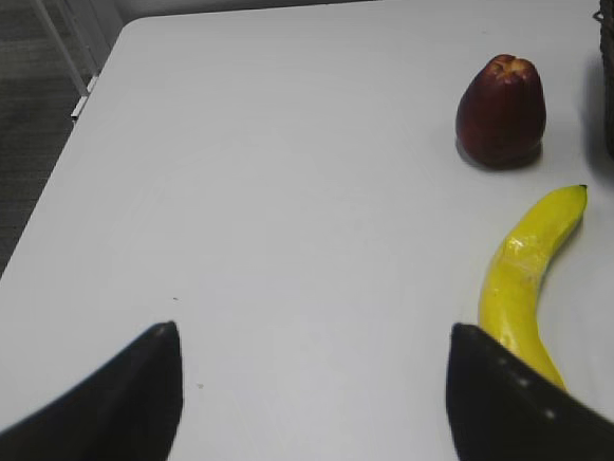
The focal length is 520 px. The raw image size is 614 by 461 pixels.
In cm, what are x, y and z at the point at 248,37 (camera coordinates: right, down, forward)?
(-6.9, -22.8, 61.2)

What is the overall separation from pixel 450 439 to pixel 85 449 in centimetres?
29.9

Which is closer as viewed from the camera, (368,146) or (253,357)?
(253,357)

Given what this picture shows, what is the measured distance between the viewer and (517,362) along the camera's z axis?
0.326ft

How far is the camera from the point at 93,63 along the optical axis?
650 mm

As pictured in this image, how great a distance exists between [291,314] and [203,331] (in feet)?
0.222

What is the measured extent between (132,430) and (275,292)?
12.43 inches

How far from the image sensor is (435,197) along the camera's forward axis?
0.441 meters

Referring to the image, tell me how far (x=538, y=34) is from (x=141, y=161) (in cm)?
43.4

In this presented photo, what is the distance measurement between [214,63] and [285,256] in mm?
281

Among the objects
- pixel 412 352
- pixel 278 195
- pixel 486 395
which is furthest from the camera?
pixel 278 195

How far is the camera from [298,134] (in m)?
0.502

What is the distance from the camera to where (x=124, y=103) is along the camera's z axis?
1.839 ft

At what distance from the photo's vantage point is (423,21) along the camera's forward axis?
0.594 metres

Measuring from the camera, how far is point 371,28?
23.53 inches

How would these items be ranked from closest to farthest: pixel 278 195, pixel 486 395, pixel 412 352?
pixel 486 395 < pixel 412 352 < pixel 278 195

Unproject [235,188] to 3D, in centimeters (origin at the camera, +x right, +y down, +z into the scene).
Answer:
(-6.5, -3.8, 46.9)

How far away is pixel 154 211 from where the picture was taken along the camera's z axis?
1.517ft

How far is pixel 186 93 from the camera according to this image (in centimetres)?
56.0

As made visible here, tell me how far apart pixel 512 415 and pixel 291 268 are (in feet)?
1.093

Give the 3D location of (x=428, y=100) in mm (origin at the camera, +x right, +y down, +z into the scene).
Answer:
(119, -127, 511)

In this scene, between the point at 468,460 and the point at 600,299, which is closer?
the point at 468,460

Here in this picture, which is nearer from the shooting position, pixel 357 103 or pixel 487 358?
pixel 487 358
